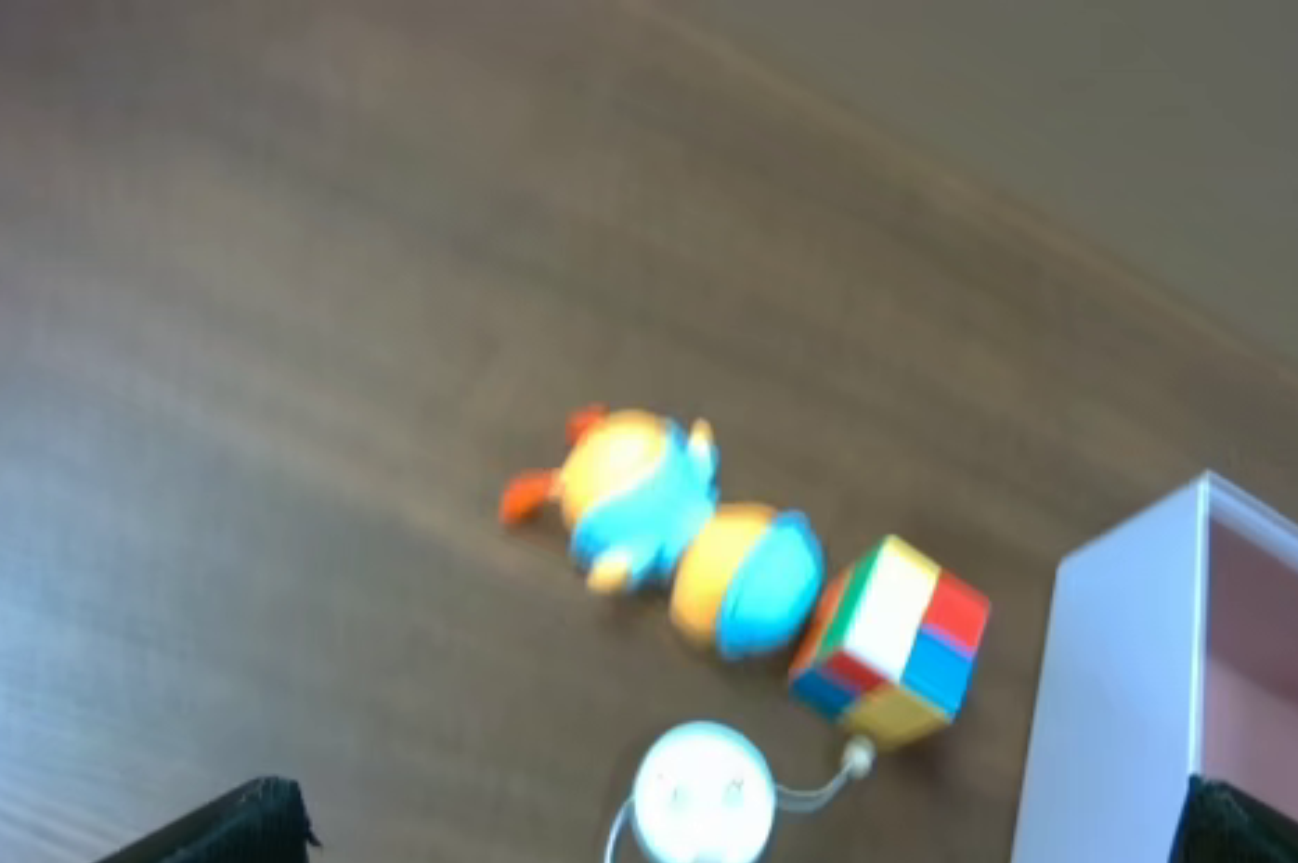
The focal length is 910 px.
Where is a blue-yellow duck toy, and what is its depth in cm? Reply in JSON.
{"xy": [733, 555], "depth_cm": 31.8}
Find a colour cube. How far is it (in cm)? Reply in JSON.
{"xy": [884, 663], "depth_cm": 31.5}
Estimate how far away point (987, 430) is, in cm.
46.8
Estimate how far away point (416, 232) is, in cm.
38.3
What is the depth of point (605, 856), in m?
0.296
